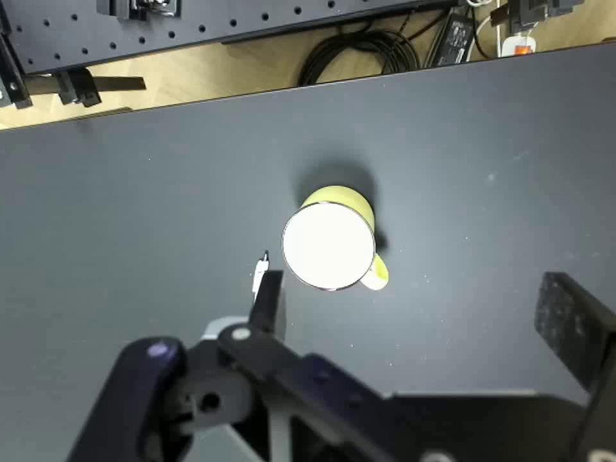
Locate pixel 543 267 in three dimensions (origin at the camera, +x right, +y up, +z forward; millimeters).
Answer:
(271, -42, 531)

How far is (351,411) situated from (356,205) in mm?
410

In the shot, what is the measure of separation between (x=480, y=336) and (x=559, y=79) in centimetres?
30.6

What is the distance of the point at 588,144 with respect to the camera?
477 millimetres

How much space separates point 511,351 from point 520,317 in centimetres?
4.9

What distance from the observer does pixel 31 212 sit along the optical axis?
0.617 m

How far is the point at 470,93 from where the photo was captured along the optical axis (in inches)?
18.82

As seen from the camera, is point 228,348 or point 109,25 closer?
point 228,348

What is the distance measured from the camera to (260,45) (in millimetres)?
1239

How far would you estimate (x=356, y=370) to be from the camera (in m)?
0.621

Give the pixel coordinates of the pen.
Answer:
(259, 275)

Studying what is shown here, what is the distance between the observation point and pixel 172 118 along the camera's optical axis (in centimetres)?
54.2

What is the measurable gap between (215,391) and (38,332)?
68.8cm

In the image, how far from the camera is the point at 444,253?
54.4 centimetres

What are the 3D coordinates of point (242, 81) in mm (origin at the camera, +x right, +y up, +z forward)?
(-175, 404, 1283)

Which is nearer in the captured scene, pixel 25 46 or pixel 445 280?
pixel 25 46

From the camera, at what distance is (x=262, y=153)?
1.766 feet

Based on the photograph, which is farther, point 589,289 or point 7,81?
point 589,289
